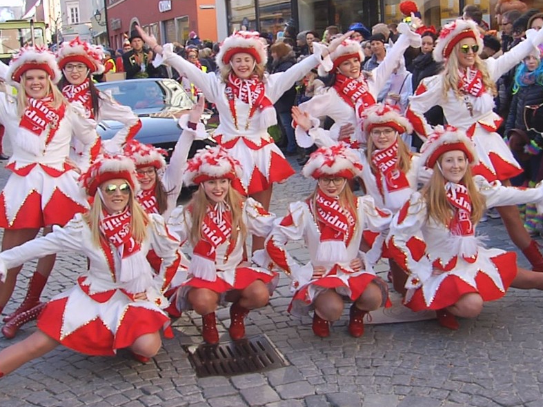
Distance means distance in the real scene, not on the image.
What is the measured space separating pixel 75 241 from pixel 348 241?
172 cm

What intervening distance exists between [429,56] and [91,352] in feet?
20.2

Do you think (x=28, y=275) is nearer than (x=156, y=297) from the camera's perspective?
No

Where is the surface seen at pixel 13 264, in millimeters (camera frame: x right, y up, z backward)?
(-1508, -357, -4580)

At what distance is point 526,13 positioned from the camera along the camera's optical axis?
936 centimetres

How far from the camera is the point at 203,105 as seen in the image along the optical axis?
5734 millimetres

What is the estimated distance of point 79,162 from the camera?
231 inches

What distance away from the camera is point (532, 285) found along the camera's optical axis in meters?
5.30

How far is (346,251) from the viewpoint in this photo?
5.08m

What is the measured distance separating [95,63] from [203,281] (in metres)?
2.09

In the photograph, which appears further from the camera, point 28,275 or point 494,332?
point 28,275

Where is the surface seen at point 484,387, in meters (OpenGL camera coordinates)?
(1.15, -0.99, -4.26)

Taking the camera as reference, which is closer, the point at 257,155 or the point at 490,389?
the point at 490,389

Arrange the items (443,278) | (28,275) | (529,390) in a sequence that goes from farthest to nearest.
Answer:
(28,275) → (443,278) → (529,390)

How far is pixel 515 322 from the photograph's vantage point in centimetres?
517

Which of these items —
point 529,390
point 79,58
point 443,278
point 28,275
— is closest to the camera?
point 529,390

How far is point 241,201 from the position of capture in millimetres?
5178

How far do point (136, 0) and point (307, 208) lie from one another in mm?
36639

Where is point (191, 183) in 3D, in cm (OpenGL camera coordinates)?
(-53, 13, -515)

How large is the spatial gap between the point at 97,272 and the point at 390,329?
195 cm

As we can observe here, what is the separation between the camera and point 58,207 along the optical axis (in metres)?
5.30

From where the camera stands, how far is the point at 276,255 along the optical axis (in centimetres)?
504

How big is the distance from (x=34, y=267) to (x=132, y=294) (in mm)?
2926
